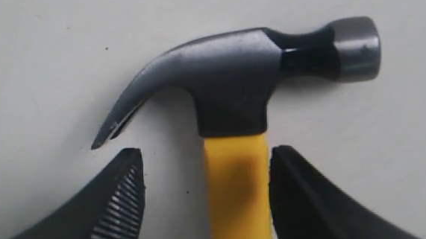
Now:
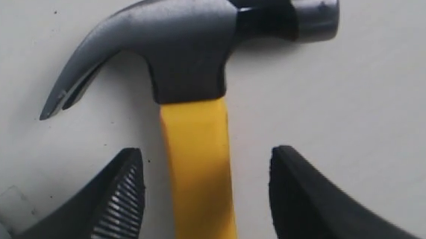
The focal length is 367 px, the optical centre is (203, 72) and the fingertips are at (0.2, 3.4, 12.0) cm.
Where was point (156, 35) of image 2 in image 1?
[203, 72]
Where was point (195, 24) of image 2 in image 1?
[241, 62]
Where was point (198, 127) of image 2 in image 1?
[240, 161]
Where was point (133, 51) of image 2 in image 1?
[180, 87]
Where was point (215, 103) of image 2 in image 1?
[258, 138]
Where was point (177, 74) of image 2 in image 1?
[222, 109]
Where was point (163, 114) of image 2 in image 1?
[207, 147]
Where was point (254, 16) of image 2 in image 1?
[298, 56]
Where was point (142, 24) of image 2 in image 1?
[191, 61]
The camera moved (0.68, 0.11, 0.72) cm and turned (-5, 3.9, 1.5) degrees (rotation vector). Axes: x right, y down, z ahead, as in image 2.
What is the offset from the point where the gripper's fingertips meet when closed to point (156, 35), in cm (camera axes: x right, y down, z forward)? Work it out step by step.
Match in image 1: (203, 72)
Lens distortion: small
Corrected for the turn = (203, 72) rotated by (5, -3.9, -1.5) degrees = (177, 40)
Shift in x = 177 − 156 = 21 px
Pixels from centre = 177 − 203 = -26 px
Depth = (focal length × move right − pixels from centre × move ahead) ÷ shift = (367 × 0.68 − (-26) × 0.72) ÷ 21 = (249.56 − (-18.72)) ÷ 21 = 268.28 ÷ 21 = 12.8 cm
Right of the camera = (x − centre x) × depth ÷ focal length = (156 − 203) × 12.8 ÷ 367 = -1.6 cm
Down from the camera = (y − centre y) × depth ÷ focal length = (35 − 72) × 12.8 ÷ 367 = -1.3 cm
From the fingertips = (right, down, depth) − fingertips = (-1.6, -1.3, 12.8) − (0.2, 3.4, 12.0) = (-1.8, -4.7, 0.8) cm
Between the fingers? no
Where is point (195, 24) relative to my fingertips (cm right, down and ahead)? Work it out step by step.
Match in image 1: (241, 62)
Lens distortion: small
Corrected for the turn = (241, 62) rotated by (5, -3.9, -1.5) degrees = (215, 29)
Shift in x = 215 − 195 = 20 px
Pixels from centre = 215 − 203 = 12 px
Depth = (focal length × move right − pixels from centre × move ahead) ÷ shift = (367 × 0.68 − 12 × 0.72) ÷ 20 = (249.56 − 8.64) ÷ 20 = 240.92 ÷ 20 = 12.0 cm
Right of the camera = (x − centre x) × depth ÷ focal length = (195 − 203) × 12.0 ÷ 367 = -0.3 cm
Down from the camera = (y − centre y) × depth ÷ focal length = (24 − 72) × 12.0 ÷ 367 = -1.6 cm
From the fingertips = (right, down, depth) − fingertips = (-0.3, -1.6, 12.0) − (0.2, 3.4, 12.0) = (-0.5, -5.0, 0.0) cm
Between the fingers? no
